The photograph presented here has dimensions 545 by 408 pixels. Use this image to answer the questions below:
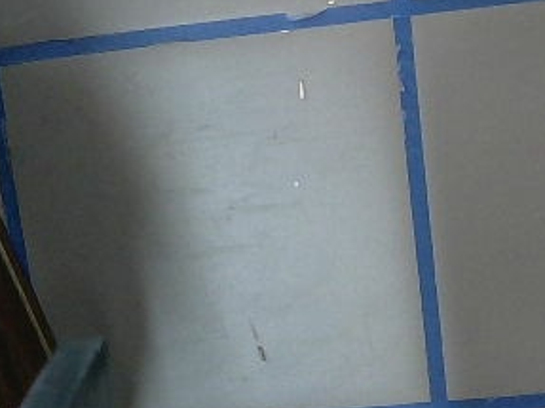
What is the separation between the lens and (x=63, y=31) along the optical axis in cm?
49.4

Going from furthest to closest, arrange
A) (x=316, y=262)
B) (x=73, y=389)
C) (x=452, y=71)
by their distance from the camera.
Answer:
(x=316, y=262) > (x=452, y=71) > (x=73, y=389)

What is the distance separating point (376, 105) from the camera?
1.594 feet

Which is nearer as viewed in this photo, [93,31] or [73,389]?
[73,389]

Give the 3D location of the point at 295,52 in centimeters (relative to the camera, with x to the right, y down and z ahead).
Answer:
(1.2, -8.3, 48.3)

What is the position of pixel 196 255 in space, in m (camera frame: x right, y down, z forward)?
(-0.043, 0.029, 0.517)

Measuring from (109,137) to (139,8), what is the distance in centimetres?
7.5

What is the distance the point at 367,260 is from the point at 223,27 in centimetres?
15.4

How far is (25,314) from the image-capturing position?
51.1 centimetres

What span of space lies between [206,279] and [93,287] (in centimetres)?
6.6

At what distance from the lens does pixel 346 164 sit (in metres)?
0.495

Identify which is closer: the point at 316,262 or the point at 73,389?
the point at 73,389

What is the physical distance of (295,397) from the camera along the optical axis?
531 mm

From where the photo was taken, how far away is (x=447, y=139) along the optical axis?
1.595ft

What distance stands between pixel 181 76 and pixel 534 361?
258mm

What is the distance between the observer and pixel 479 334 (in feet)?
1.675

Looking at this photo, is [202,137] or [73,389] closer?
[73,389]

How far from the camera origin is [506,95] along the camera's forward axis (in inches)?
18.78

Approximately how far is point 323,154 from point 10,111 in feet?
0.587

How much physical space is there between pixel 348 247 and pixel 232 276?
69 millimetres

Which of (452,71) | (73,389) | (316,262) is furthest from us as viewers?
(316,262)

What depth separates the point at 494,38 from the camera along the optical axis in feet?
1.544

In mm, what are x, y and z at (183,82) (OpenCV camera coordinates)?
(-50, -68, 494)
